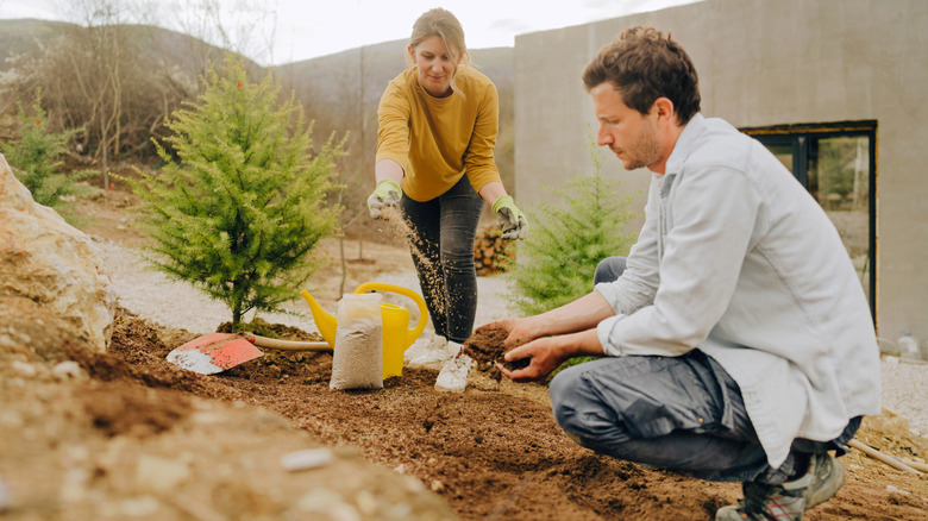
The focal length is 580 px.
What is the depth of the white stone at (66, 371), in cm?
129.9
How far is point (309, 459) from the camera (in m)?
0.96
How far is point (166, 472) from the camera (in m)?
0.87
